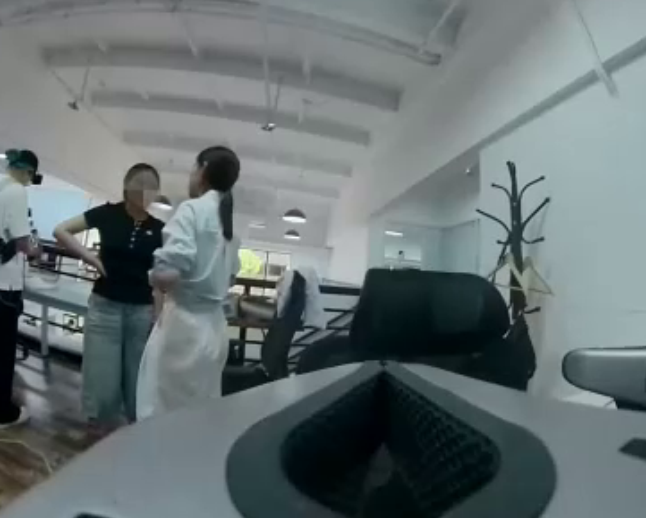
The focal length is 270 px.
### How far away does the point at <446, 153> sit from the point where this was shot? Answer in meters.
2.03 m.

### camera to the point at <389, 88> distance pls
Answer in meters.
3.18 m.

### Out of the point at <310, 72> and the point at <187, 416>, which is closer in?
The point at <187, 416>.

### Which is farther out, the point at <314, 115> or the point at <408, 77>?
The point at <314, 115>.

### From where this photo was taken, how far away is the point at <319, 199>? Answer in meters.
5.61 m.

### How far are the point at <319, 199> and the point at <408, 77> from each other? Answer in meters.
3.16 m.

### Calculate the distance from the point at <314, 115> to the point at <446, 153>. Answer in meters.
2.77 m.

